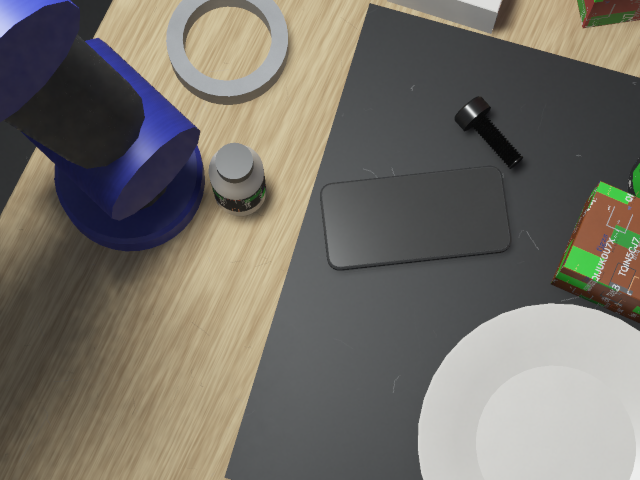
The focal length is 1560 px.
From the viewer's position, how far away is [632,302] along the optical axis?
124.7 centimetres

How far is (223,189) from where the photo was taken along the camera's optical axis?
1.25 meters

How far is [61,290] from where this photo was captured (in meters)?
1.31

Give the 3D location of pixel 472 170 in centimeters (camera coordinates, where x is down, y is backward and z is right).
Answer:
(-5.9, -132.1, 12.9)

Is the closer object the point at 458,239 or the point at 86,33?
the point at 458,239

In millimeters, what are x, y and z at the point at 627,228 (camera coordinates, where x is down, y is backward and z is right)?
(-9, -1245, 245)

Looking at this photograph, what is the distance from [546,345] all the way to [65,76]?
0.52 meters

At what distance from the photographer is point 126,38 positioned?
1.36 meters

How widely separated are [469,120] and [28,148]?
814mm

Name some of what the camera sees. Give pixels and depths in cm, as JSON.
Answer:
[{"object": "bolt", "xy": [487, 130], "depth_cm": 131.4}]

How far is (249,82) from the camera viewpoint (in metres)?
1.32

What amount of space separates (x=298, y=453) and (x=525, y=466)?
0.18 metres

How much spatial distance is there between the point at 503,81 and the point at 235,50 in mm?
234

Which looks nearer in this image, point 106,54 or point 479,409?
point 106,54

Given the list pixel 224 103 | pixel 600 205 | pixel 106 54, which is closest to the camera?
pixel 106 54

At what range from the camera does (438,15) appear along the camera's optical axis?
1356 millimetres

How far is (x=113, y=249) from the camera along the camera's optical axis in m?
1.31

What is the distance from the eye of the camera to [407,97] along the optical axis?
134.4cm
